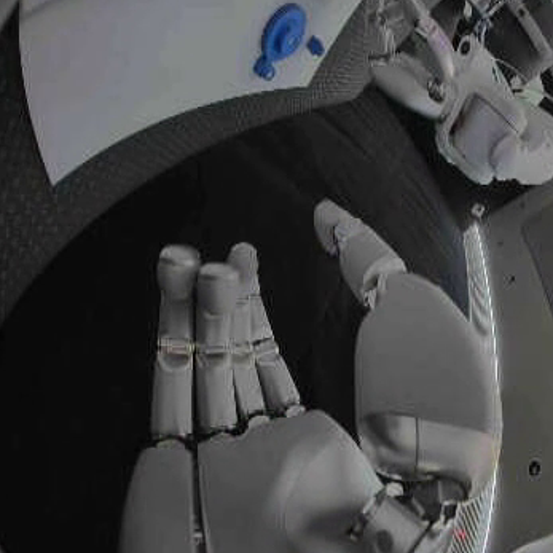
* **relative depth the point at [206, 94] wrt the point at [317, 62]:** -4.0 inches
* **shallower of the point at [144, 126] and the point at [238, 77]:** The point at [144, 126]
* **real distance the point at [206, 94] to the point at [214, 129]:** 2.8 inches
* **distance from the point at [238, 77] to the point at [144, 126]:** 4.5 inches
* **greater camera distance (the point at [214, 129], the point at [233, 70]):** The point at [214, 129]
